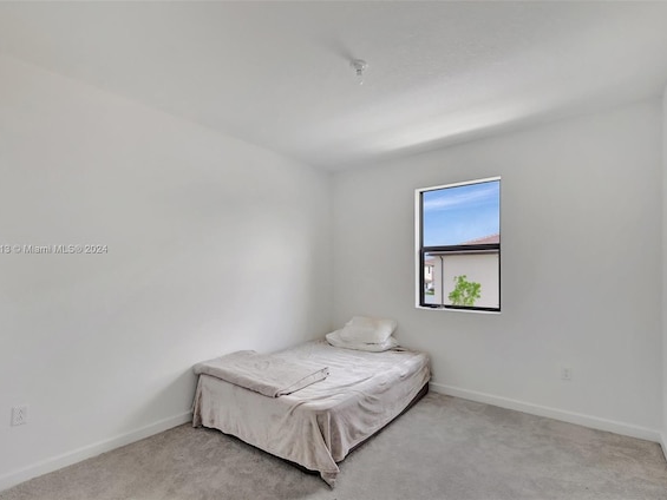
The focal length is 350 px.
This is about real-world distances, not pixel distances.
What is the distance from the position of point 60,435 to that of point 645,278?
13.4 feet

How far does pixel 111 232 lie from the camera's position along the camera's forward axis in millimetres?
2510

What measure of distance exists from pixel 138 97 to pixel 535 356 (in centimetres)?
372

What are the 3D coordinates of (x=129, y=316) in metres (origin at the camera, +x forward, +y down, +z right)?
(2.56, 0.48, -1.48)

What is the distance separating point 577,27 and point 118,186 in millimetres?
2965

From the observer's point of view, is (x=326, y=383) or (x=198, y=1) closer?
(x=198, y=1)

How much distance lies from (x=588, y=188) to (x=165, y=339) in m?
3.53

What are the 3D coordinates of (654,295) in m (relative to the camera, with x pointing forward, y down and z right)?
(2.53, 0.32, 2.30)

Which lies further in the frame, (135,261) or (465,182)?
(465,182)

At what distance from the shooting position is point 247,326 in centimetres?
341

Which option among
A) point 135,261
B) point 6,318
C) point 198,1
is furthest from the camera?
point 135,261

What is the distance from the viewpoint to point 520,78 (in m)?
2.27

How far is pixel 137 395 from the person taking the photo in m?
2.59

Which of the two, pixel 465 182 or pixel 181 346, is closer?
pixel 181 346

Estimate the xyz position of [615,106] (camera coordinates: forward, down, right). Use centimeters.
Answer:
(267, -108, 213)

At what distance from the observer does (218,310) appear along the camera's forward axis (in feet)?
10.4

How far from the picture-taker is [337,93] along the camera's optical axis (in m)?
2.47

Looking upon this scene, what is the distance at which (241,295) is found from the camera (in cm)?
337

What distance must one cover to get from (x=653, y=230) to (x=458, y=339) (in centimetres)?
172

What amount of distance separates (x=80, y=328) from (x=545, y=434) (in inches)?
132

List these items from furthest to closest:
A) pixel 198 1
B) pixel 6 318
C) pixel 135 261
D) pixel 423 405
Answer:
pixel 423 405, pixel 135 261, pixel 6 318, pixel 198 1

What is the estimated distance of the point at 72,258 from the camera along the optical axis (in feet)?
7.59

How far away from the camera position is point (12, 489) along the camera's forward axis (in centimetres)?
198
